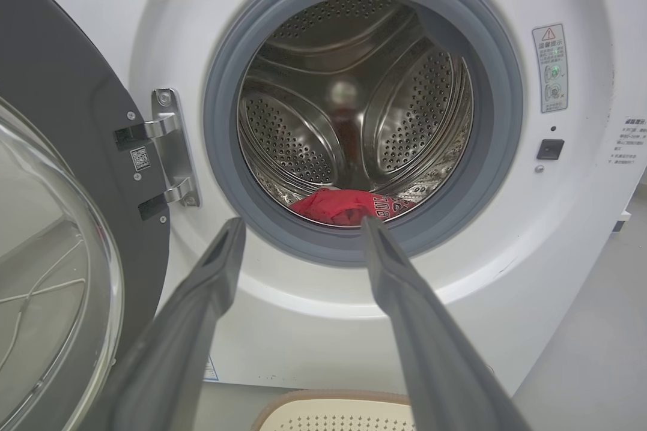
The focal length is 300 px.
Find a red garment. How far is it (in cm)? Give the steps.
Pixel: (339, 207)
Endpoints: (350, 225), (353, 190)
Size in the image = sqrt((353 - 350)**2 + (225 - 190)**2) = 35 px
Actual size ~ 5.5 cm
Depth = focal length * actual size / size in the image = 300 * 5.5 / 35 = 47.1 cm
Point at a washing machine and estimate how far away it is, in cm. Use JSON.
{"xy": [141, 119], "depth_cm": 28.1}
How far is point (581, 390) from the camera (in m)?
0.541
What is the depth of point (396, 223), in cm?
44.6
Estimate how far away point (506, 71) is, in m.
0.278
